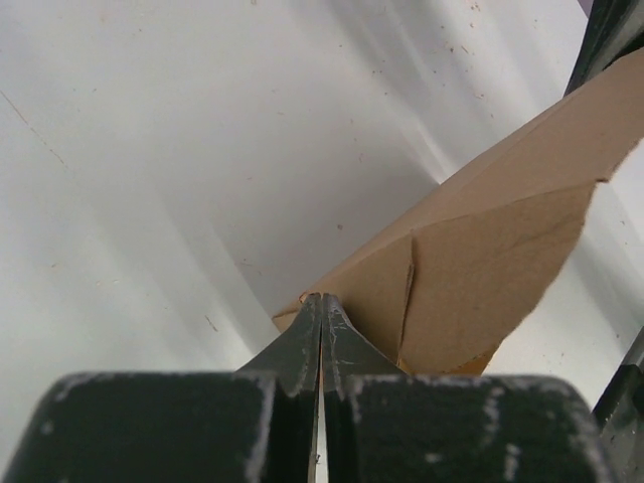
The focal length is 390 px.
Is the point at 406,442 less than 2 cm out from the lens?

No.

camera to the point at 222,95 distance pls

Approx. 25.1 cm.

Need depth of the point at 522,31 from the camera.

Approx. 44.2 cm.

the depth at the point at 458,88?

Approx. 36.1 cm.

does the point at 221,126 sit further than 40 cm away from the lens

No.

